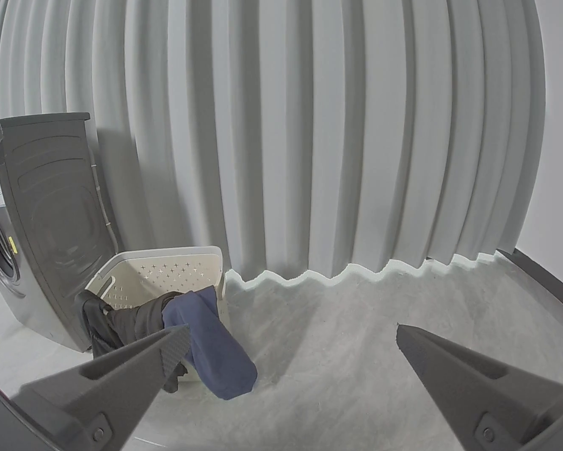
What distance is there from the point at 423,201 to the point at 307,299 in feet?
2.27

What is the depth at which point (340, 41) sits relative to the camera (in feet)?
2.05

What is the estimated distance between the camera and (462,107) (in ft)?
2.21

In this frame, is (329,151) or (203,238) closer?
(329,151)

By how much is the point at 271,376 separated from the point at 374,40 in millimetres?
1258

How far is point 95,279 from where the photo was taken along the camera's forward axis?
0.51m

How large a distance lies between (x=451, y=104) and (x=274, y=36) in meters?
0.75

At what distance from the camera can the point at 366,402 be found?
1.666ft

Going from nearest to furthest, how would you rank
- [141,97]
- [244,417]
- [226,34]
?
[244,417] < [226,34] < [141,97]

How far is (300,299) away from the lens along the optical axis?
0.95 metres

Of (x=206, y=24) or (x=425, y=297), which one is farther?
(x=425, y=297)

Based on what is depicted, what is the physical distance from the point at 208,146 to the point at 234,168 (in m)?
0.15

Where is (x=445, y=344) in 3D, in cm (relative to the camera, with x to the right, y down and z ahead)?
(6.5, 4.9, 6.9)

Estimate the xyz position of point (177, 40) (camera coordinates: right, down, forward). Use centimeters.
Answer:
(-41.4, -71.4, 64.1)

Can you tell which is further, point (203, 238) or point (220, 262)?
point (203, 238)

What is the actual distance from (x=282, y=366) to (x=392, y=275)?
72.4 centimetres

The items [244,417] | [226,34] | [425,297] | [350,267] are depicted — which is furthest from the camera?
[350,267]

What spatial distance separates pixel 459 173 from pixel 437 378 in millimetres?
1091

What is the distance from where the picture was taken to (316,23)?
637 mm

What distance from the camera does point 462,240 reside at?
3.270ft

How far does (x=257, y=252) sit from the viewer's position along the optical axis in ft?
3.36

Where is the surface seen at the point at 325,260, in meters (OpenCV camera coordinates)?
(0.206, 0.164, 1.013)

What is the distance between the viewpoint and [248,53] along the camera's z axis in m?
0.68
